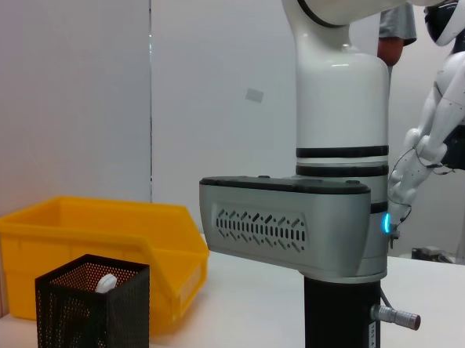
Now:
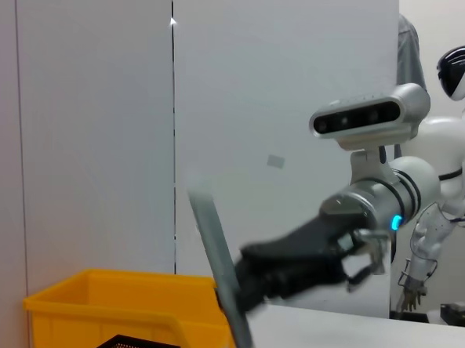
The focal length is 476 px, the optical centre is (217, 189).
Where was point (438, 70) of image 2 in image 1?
[425, 14]
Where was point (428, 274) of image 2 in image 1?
[401, 219]
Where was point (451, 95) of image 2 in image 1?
[436, 40]
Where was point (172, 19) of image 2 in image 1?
out of view
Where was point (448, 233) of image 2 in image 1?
[423, 178]
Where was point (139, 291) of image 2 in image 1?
[112, 218]
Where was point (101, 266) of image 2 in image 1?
[73, 195]
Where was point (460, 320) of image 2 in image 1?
hidden
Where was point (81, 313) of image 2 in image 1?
[50, 235]
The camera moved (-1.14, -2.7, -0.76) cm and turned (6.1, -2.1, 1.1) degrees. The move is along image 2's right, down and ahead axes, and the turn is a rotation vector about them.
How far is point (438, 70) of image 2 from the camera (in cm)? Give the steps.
Same point in image 1: (425, 14)
Lens distortion: small
Corrected for the turn = (425, 14) rotated by (-6.1, 2.1, -1.1) degrees = (436, 63)
Disparity in y = 63 - 70 = -7 px, too small to triangulate
Depth ≈ 197.9 cm
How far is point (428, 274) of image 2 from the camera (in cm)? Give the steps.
Same point in image 1: (401, 219)
Lens distortion: small
Corrected for the turn = (401, 219) rotated by (-6.1, 2.1, -1.1) degrees = (425, 267)
Disparity in y = 267 - 274 = -7 px, too small to triangulate
Depth ≈ 193.9 cm
